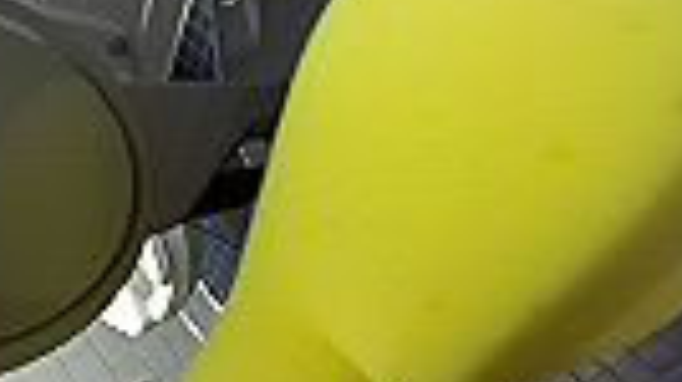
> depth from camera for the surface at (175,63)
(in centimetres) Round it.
Somewhere near 116 centimetres.
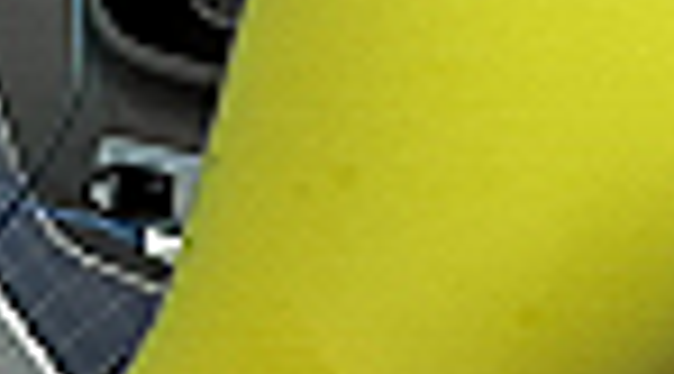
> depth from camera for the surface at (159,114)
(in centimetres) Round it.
Somewhere near 43 centimetres.
